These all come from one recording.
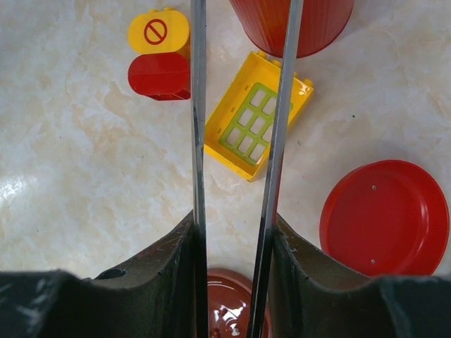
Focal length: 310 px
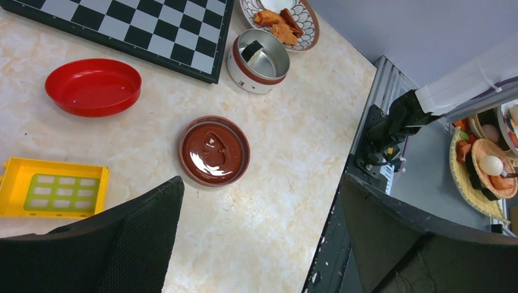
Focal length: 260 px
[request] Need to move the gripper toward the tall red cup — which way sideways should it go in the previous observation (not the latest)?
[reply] right
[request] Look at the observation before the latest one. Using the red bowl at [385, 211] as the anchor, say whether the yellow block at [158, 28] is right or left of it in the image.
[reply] left
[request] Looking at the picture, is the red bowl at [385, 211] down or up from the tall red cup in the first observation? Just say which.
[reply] down
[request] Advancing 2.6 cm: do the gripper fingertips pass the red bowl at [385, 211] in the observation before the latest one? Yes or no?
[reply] no
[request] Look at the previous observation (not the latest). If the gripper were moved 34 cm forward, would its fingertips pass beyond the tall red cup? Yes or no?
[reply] yes
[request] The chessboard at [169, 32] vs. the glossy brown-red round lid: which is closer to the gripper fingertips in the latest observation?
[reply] the glossy brown-red round lid
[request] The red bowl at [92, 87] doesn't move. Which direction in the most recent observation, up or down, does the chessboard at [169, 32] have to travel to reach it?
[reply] down
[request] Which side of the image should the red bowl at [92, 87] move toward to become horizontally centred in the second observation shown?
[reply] right
